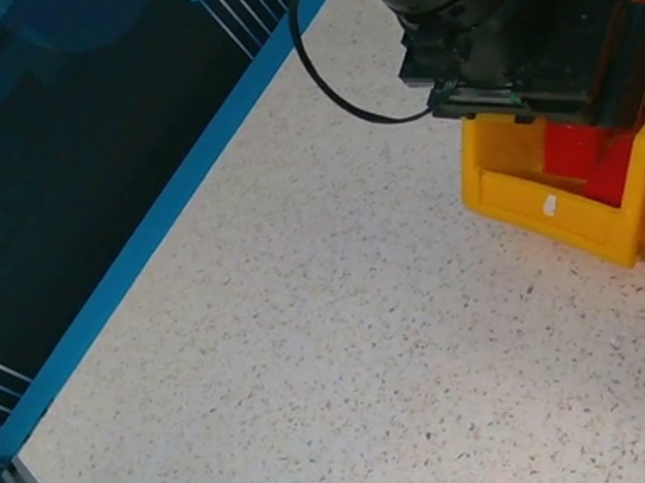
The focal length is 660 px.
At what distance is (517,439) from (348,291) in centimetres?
17.5

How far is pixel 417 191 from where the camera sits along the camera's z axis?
19.32 inches

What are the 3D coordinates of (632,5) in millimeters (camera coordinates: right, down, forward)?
(138, -104, 297)

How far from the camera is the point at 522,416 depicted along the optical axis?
1.131ft

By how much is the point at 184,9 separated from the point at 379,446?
20.86 inches

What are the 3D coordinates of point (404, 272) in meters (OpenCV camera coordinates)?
(0.057, 0.022, 0.454)

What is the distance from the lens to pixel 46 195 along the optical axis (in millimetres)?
668

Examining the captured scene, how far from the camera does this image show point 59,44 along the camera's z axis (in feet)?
2.14

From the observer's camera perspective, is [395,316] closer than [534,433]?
No

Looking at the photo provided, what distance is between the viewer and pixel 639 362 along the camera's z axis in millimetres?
325

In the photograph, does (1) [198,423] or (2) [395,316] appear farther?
(1) [198,423]

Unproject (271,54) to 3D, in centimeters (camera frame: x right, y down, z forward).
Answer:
(-5.6, -20.6, 76.4)

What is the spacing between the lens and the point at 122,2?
2.240 ft

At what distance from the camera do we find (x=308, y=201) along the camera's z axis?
0.56 metres

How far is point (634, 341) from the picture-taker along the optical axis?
333 millimetres

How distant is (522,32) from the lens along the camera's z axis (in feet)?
0.89

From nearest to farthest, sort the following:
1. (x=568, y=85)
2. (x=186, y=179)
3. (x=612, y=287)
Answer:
(x=568, y=85), (x=612, y=287), (x=186, y=179)

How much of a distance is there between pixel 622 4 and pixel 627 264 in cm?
12.6

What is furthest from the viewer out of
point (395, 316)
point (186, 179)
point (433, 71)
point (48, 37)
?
point (186, 179)

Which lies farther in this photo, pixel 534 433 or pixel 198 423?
pixel 198 423

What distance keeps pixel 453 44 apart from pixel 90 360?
479 millimetres

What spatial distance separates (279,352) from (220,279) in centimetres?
11.7

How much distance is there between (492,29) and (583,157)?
0.477 feet
